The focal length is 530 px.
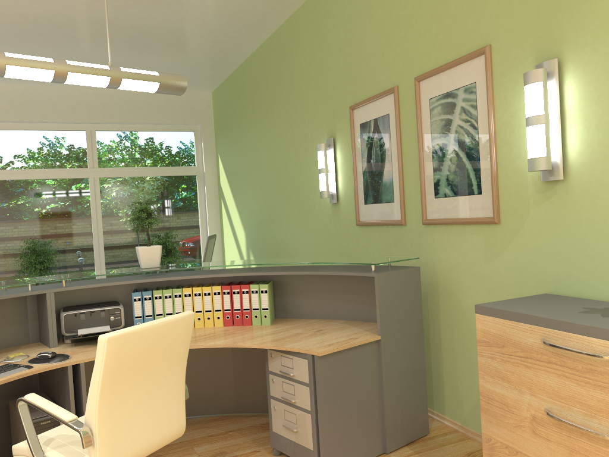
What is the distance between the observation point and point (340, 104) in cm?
457

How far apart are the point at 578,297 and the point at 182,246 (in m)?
6.70

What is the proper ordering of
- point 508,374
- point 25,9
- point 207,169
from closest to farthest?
point 508,374 < point 25,9 < point 207,169

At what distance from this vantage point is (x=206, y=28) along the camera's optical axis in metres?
5.62

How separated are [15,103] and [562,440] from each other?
771cm

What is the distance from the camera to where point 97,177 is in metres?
7.86

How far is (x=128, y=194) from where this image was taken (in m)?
8.06

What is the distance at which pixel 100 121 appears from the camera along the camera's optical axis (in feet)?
25.5

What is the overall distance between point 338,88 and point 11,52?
13.1 feet

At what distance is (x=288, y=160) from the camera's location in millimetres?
5713

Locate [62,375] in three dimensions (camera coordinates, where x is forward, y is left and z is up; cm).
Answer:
(303, 139, -85)

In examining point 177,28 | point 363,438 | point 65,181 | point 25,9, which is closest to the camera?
point 363,438

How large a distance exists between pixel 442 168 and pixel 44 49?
16.1 feet

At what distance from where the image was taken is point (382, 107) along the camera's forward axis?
3.96 m

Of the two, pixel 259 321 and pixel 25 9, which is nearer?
pixel 259 321

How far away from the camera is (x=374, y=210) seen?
13.6ft

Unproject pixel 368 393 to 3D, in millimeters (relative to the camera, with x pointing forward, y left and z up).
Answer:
(3058, -371, -954)

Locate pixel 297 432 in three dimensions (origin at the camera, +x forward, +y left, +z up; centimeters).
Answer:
(300, 4, -116)

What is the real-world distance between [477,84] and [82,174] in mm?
6376

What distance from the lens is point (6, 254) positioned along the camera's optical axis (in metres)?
7.40

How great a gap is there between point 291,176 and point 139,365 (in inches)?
148

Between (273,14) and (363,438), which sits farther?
(273,14)

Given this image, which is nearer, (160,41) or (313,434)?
(313,434)
